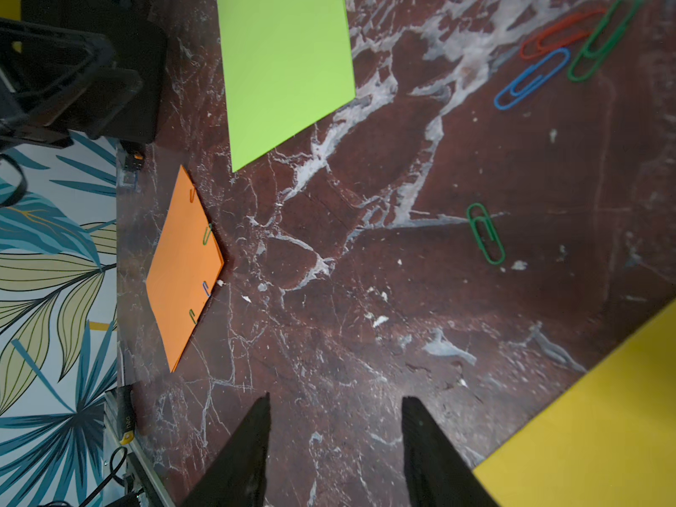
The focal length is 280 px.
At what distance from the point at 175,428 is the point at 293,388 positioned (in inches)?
10.63

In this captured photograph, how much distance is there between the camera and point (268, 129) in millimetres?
237

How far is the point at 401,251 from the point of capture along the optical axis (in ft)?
0.53

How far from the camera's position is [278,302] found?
9.22 inches

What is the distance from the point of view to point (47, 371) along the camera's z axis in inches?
22.52

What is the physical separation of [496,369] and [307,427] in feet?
0.48

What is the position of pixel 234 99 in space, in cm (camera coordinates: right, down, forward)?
(-9.8, -13.7, 26.8)

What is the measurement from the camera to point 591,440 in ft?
0.37

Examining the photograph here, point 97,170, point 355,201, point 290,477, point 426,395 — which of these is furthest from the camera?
point 97,170

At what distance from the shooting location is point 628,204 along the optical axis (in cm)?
10.4

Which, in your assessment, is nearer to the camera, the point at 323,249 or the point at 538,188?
the point at 538,188

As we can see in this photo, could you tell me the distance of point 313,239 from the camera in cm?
20.6

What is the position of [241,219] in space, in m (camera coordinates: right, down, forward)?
(-0.090, -0.029, 0.266)

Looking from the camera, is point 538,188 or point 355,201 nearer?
point 538,188

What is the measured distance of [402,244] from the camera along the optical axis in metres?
0.16

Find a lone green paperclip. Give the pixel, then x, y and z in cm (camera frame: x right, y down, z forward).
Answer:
(486,233), at (6.9, -0.9, 13.4)

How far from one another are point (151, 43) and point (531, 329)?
1.598 feet

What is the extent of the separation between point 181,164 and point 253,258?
0.19m

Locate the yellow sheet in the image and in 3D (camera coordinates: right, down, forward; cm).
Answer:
(638, 395), at (10.7, 4.7, 10.3)
